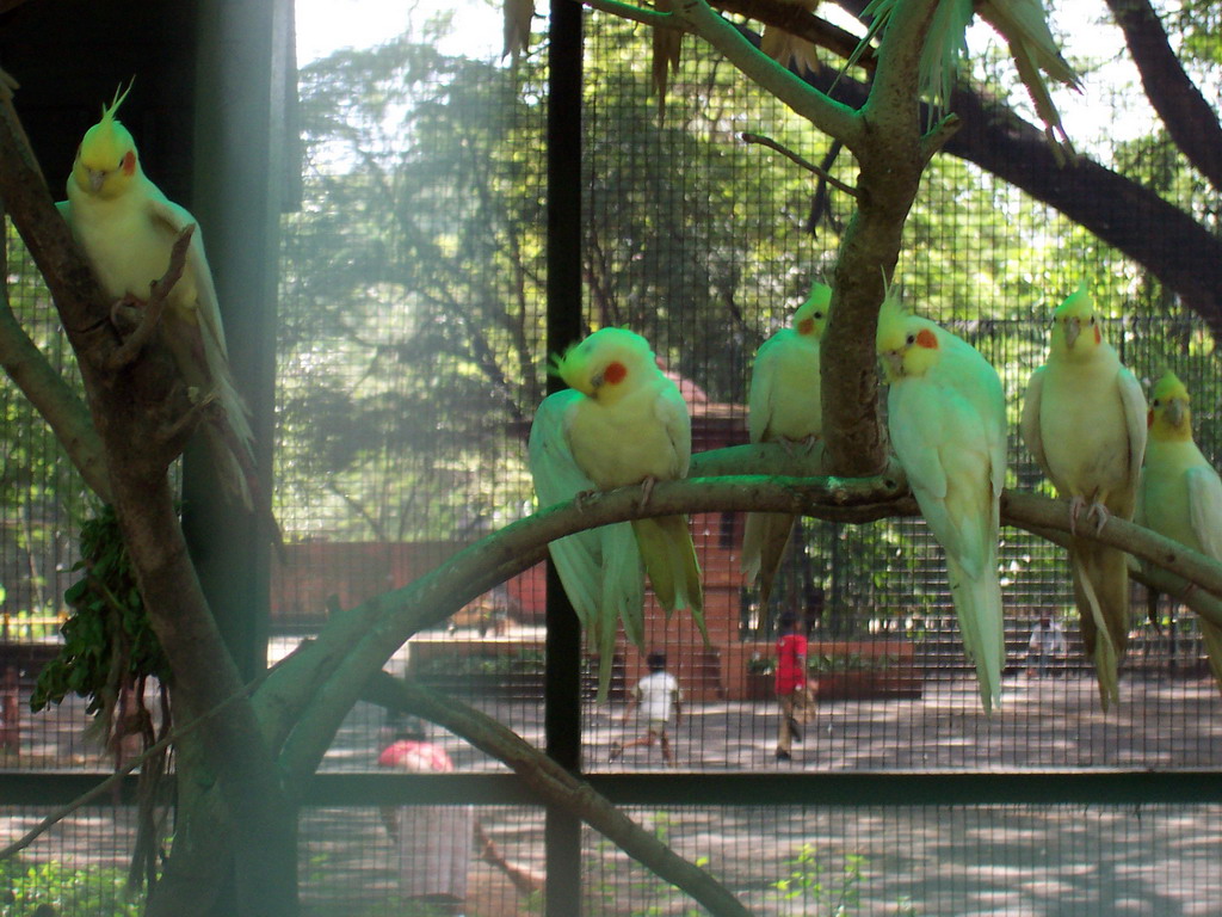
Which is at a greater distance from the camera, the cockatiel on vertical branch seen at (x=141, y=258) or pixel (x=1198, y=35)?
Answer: pixel (x=1198, y=35)
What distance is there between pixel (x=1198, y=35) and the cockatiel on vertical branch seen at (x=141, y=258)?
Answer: 3.0 ft
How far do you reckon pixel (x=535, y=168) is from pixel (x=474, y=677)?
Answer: 1.4 ft
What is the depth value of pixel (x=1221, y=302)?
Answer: 4.4 ft
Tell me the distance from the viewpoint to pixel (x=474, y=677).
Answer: 4.3 ft
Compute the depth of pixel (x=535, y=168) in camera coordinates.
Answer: 4.2 ft
